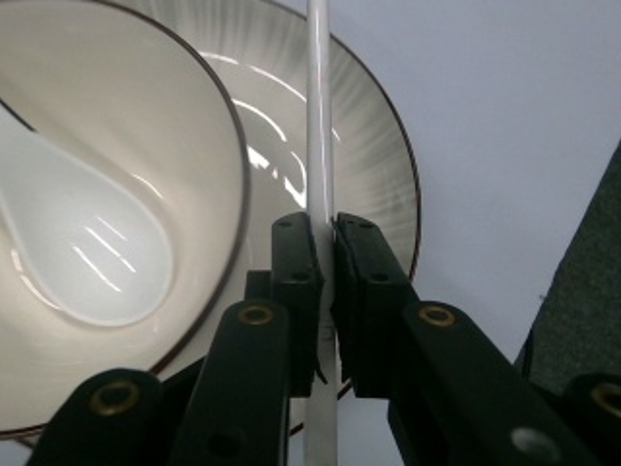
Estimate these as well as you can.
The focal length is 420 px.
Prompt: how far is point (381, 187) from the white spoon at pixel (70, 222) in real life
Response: Roughly 11.3cm in a straight line.

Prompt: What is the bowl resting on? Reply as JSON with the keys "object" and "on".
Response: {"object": "bowl", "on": "plate"}

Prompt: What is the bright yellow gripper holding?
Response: The gripper is black; it holds a thin white stick.

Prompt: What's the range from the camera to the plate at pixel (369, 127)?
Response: 17.1cm from the camera.

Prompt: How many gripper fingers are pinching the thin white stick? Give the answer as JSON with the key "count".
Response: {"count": 2}

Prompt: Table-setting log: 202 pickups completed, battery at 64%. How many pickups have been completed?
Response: 202 pickups have been completed.

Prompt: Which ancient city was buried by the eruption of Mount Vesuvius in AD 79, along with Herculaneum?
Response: Pompeii

